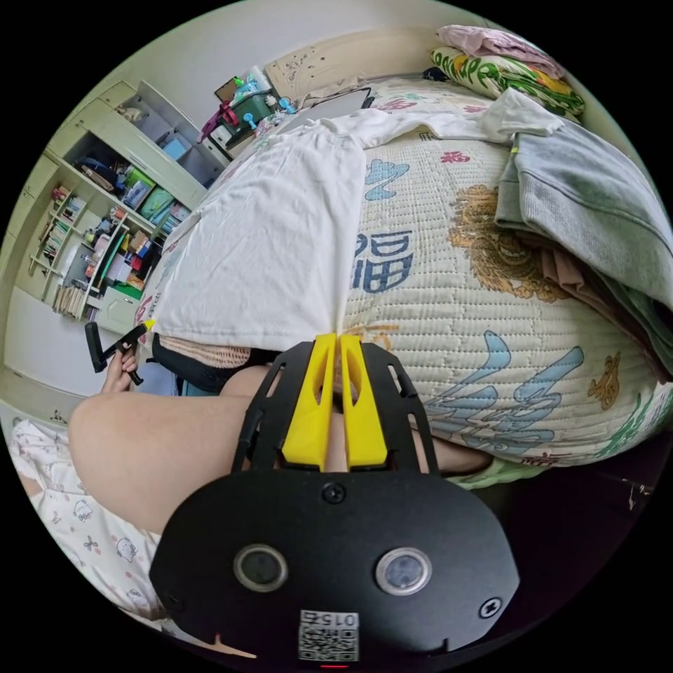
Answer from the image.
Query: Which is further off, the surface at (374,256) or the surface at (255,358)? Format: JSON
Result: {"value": "surface at (255,358)"}
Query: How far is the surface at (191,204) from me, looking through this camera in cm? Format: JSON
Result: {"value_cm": 323.6}
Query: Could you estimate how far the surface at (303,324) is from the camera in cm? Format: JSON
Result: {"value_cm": 36.1}
